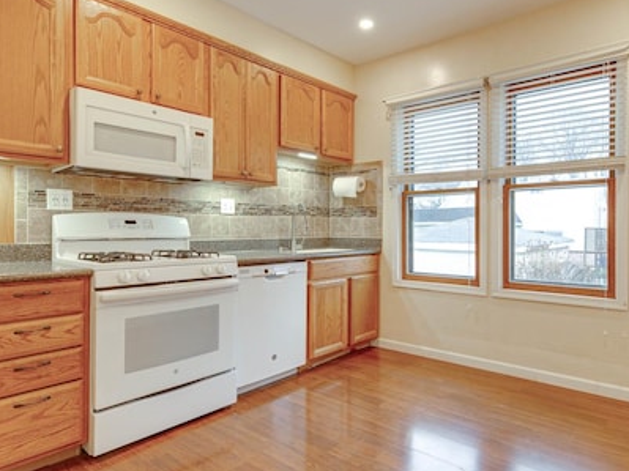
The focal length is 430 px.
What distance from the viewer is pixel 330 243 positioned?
4412mm

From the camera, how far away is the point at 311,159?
4.08 meters

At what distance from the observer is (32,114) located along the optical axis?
2.35 m

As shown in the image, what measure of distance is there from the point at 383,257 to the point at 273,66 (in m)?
1.88

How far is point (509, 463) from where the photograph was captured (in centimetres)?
193

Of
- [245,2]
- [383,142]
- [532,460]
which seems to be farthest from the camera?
[383,142]

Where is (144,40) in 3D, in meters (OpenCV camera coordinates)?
(-1.00, -1.18, 2.73)

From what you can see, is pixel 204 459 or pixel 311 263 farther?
pixel 311 263

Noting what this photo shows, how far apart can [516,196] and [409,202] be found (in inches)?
38.6

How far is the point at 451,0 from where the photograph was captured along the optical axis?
291cm

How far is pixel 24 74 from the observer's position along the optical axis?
7.63ft

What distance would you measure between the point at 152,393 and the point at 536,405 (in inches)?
89.0

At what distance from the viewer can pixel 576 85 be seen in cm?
277

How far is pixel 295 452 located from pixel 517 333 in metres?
1.89

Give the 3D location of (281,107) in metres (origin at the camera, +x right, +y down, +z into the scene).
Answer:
(-0.24, -1.02, 3.49)

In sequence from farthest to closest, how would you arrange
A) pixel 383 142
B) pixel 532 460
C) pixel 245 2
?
1. pixel 383 142
2. pixel 245 2
3. pixel 532 460

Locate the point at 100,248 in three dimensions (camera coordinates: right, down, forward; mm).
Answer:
(-1264, 76, 2751)

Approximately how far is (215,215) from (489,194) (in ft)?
7.08

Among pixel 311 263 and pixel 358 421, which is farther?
pixel 311 263

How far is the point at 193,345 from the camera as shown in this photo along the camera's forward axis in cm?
253

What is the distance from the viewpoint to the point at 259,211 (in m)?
3.80

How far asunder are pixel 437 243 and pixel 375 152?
104 centimetres

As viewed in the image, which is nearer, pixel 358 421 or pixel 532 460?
pixel 532 460
